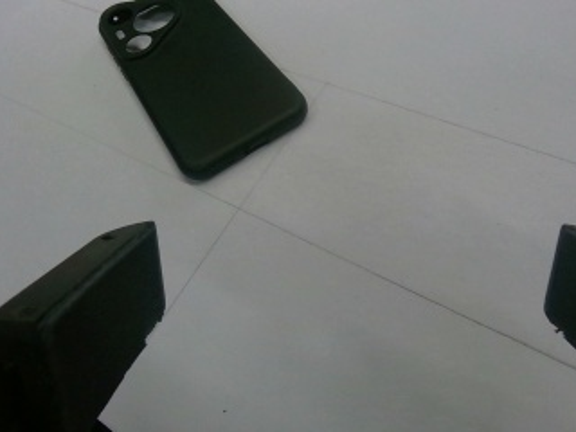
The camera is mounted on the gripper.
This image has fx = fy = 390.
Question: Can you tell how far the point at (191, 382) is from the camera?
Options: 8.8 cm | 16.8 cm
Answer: 16.8 cm

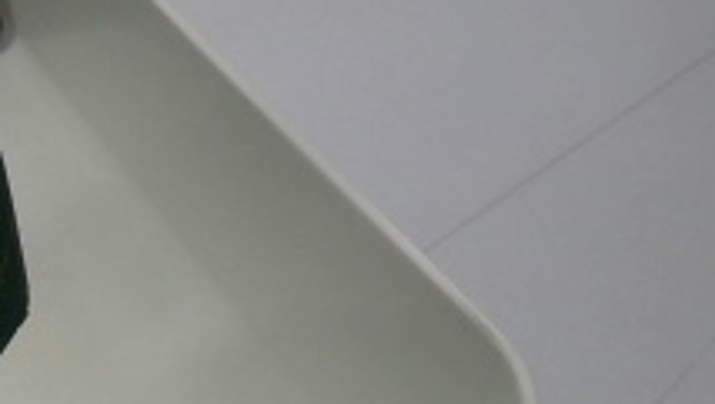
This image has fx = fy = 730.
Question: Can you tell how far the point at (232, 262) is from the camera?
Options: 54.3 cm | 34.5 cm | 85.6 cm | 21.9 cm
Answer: 21.9 cm

